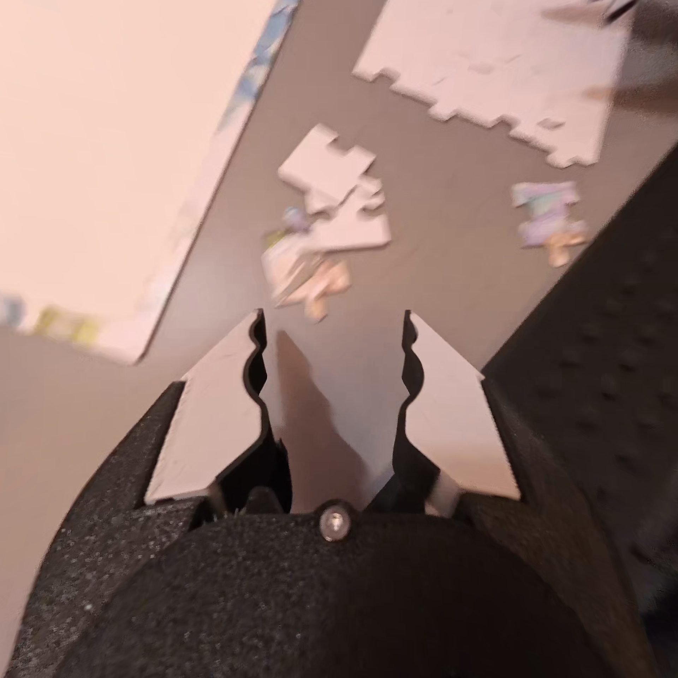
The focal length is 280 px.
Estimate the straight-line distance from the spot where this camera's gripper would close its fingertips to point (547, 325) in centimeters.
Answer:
12.5

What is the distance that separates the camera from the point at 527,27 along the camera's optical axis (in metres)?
0.227

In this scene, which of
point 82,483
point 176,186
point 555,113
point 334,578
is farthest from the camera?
point 555,113

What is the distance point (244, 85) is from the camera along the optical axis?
19.8cm

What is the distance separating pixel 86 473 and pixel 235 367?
0.127 meters

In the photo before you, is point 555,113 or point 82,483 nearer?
point 82,483

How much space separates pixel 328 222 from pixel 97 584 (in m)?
0.184

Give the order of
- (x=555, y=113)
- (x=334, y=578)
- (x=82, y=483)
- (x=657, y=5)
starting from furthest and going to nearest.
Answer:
(x=657, y=5)
(x=555, y=113)
(x=82, y=483)
(x=334, y=578)

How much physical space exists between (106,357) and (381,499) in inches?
6.74

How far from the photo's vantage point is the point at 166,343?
0.164 meters

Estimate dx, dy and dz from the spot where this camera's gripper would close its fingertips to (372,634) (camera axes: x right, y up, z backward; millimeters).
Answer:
(5, -56, 113)

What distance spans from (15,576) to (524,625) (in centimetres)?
22.0

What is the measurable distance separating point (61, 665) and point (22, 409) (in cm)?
17.3

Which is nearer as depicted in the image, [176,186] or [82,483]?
[82,483]

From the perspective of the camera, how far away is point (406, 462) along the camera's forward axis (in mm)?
74

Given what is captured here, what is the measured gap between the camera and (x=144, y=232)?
6.87 inches

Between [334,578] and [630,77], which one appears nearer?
[334,578]

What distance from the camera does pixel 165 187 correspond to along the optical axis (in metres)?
0.181

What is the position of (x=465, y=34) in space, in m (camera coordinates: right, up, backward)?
(0.099, 0.237, -0.221)

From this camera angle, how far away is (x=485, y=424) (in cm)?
7.5

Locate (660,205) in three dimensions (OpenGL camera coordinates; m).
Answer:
(0.211, 0.088, -0.187)

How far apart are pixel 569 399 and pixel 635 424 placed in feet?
0.112

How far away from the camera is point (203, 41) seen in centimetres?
20.2

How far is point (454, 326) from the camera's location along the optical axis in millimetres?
179

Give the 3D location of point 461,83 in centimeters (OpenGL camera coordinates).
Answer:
(9.1, 19.1, -21.3)

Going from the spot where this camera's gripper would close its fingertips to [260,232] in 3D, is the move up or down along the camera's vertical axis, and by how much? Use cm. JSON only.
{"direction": "up", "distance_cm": 5.3}

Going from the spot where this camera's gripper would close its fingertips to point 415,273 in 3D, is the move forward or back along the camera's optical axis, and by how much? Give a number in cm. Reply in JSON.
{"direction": "forward", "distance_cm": 3.1}
